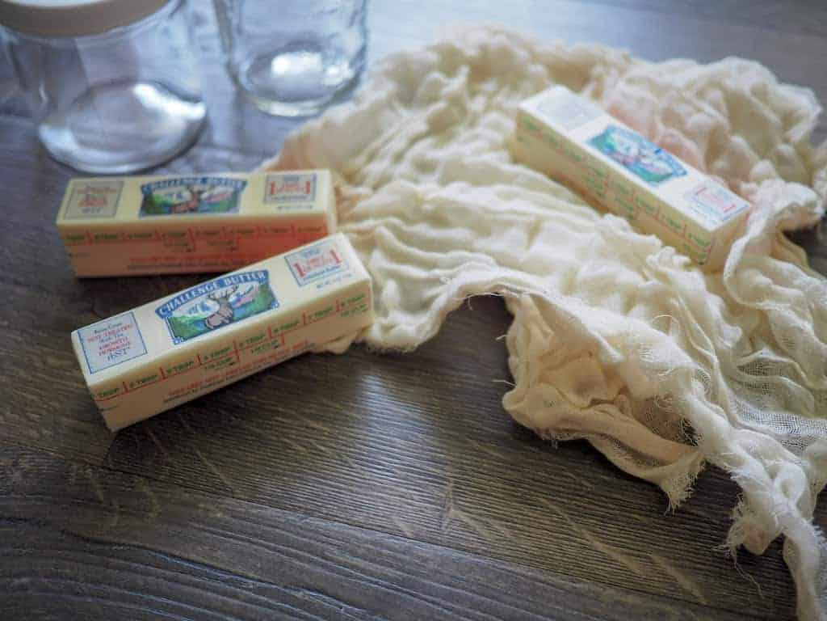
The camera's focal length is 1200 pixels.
Between the spot at (151,159) and the stick of butter seen at (223,330), the lens is nearest to the stick of butter seen at (223,330).
The distance between the lens and the spot at (708,445) is 16.9 inches.
The spot at (708,445) and the stick of butter seen at (223,330) are 7.3 inches apart.
Measured from the camera, the spot at (269,345) is 18.5 inches away.
